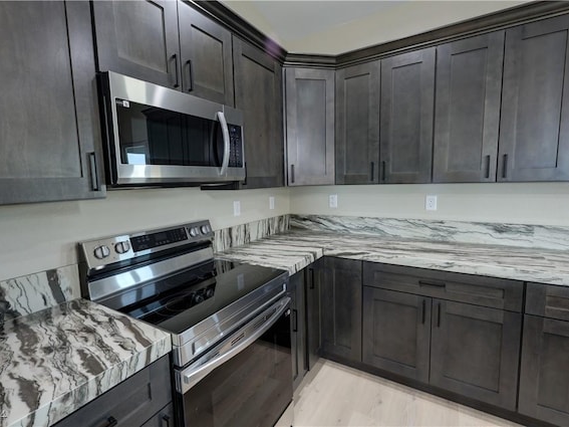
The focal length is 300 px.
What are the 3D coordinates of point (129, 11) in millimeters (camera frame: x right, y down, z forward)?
(-597, -777, 1117)

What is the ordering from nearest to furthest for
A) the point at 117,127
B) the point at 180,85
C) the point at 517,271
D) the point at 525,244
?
the point at 117,127, the point at 180,85, the point at 517,271, the point at 525,244

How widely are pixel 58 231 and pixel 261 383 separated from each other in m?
1.11

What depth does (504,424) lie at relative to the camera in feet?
5.71

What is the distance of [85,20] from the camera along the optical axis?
969 millimetres

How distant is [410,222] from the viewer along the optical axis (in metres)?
2.40

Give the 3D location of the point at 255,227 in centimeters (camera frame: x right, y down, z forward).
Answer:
(-24, 11, 240)

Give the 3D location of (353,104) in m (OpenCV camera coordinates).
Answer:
(0.51, -0.81, 2.24)

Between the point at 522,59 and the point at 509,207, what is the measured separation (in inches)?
36.0

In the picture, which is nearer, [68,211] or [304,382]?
[68,211]

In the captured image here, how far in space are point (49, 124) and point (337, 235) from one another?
82.6 inches

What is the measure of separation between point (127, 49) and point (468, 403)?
2579mm

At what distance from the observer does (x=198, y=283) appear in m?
1.47

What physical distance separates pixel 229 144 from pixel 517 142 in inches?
65.6

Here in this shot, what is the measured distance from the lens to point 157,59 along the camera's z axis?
4.03 ft

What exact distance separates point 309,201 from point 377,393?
1583mm

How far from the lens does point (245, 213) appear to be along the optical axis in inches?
90.9

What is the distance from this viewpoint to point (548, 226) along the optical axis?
1.98 meters

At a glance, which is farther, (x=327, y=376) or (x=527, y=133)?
(x=327, y=376)

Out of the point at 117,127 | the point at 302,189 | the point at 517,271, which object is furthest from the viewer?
the point at 302,189

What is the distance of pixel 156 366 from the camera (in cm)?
93

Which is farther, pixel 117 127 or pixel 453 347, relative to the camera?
pixel 453 347

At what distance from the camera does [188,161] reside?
4.40 feet
